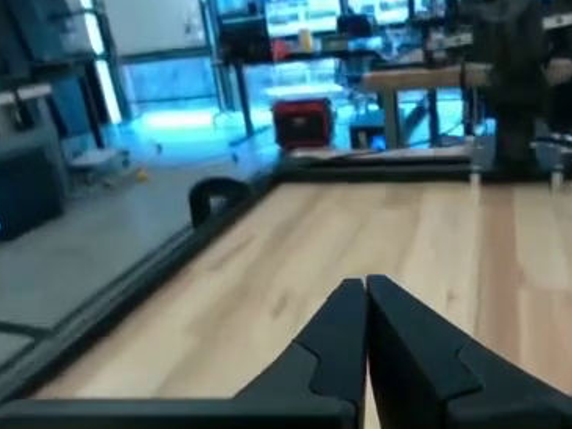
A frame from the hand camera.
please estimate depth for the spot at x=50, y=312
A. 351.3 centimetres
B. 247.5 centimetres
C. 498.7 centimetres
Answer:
B
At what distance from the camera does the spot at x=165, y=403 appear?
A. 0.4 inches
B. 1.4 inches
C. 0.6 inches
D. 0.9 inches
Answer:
B
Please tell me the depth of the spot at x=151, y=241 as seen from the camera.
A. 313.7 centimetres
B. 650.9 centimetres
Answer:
A
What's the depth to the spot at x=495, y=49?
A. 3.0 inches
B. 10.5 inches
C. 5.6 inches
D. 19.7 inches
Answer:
D
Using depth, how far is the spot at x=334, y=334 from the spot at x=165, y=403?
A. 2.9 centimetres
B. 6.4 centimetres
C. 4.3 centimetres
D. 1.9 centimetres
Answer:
C
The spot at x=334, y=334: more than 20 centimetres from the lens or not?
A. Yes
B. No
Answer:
B
